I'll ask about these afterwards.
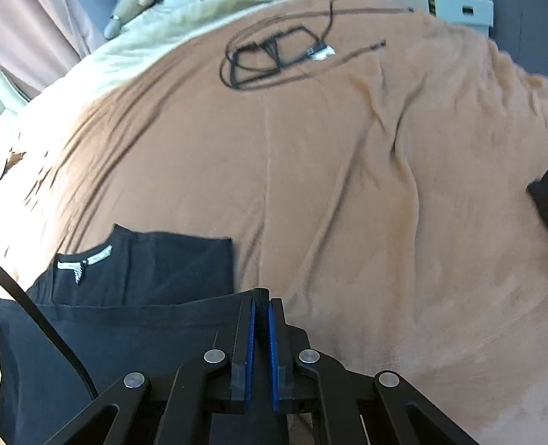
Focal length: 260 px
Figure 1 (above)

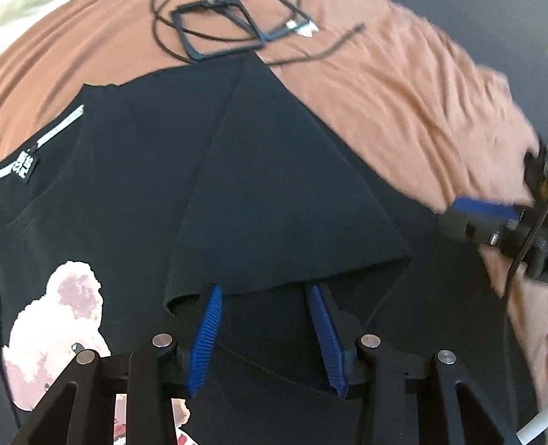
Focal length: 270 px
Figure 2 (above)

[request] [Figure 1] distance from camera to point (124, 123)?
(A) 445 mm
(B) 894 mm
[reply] A
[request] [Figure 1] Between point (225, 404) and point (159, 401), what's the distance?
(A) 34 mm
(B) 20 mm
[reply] B
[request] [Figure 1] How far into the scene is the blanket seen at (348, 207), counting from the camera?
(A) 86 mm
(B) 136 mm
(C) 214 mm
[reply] C
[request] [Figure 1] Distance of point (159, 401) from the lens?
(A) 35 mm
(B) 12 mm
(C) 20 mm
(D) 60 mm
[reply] D
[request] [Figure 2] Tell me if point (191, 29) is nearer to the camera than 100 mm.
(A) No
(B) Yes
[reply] A
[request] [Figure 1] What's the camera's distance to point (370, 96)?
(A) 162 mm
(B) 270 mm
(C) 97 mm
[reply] B
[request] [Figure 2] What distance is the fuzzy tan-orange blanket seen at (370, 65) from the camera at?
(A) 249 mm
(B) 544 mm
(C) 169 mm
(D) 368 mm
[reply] A
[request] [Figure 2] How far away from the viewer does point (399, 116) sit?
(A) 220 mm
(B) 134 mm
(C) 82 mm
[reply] A
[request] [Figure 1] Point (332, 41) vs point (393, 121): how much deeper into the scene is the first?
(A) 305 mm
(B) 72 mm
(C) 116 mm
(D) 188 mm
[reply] C
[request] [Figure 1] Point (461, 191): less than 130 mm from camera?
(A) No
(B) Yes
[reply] A
